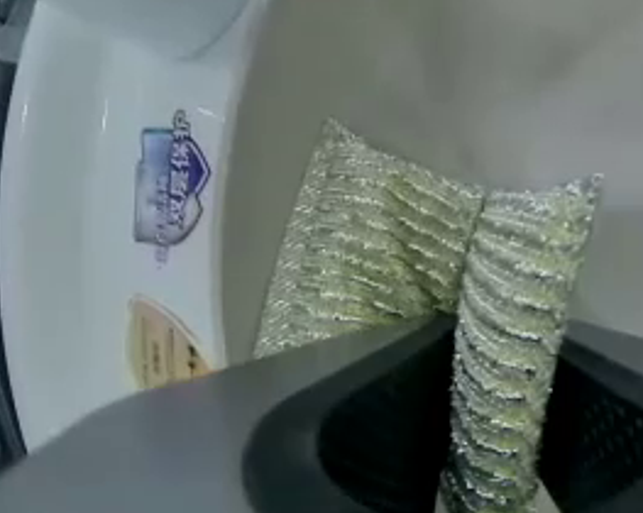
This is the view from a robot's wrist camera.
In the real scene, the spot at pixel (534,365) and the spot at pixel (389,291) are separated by 5 centimetres, point to point.
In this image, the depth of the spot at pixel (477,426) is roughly 9 centimetres.
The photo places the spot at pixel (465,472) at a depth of 9 centimetres.
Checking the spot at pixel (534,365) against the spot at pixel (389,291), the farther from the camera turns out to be the spot at pixel (389,291).
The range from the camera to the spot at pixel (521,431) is 8 centimetres.
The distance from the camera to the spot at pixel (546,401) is 8 centimetres.
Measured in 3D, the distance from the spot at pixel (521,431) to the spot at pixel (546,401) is 1 centimetre.
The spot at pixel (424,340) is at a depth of 9 centimetres.
